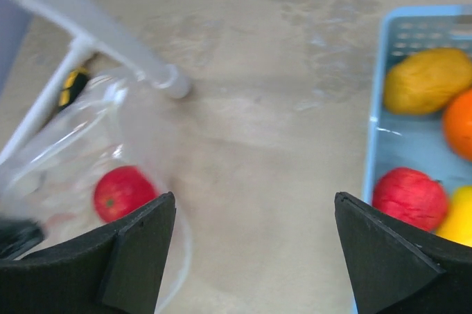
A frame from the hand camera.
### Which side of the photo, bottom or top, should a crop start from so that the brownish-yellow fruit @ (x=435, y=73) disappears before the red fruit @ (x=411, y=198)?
top

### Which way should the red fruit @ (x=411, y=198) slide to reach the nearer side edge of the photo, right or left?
right

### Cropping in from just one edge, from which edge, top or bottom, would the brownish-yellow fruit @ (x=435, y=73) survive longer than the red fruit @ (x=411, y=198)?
bottom

